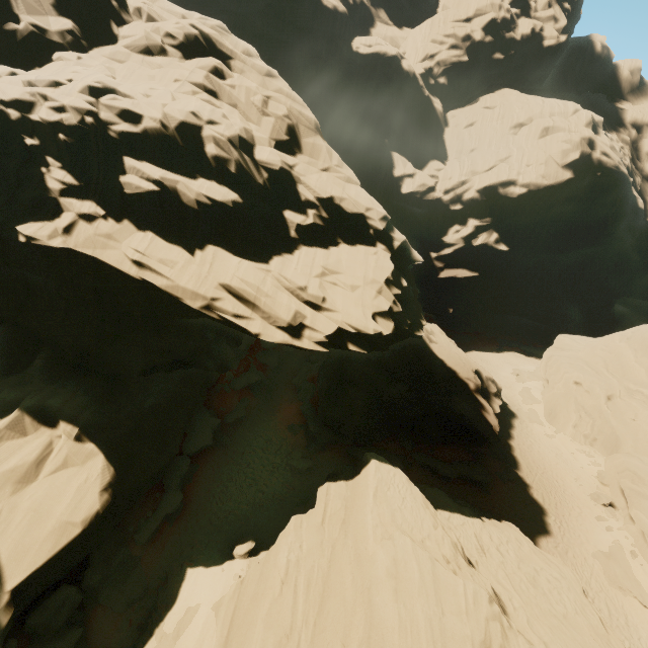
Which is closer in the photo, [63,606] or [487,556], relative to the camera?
[63,606]

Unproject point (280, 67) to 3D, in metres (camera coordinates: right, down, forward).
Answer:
(-7.22, -43.05, 54.34)

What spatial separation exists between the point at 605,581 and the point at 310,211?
31.1 meters

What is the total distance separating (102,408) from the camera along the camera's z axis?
17188mm

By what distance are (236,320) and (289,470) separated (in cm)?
1495

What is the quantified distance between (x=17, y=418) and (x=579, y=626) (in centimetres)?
2587

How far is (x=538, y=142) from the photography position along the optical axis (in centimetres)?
5253

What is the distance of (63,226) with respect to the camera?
15336 millimetres

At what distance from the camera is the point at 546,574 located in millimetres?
15812

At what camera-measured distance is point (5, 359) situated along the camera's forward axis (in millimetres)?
16328

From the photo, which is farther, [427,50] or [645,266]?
[645,266]

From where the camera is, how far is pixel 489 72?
60844mm

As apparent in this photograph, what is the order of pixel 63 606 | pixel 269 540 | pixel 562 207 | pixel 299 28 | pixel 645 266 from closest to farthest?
pixel 63 606, pixel 269 540, pixel 299 28, pixel 562 207, pixel 645 266

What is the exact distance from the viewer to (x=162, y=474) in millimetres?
18844

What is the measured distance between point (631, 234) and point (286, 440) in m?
74.9

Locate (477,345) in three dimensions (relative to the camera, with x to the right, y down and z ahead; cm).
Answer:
(2921, 414, 6169)

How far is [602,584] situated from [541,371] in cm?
2717

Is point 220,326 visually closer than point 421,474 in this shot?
Yes

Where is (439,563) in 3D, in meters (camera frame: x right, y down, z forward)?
(4.40, 9.09, 12.30)

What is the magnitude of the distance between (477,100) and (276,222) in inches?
2449

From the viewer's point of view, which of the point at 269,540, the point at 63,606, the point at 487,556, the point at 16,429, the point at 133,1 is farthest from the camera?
the point at 133,1

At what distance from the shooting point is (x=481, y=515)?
19.4 meters

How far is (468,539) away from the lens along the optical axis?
16.6 metres
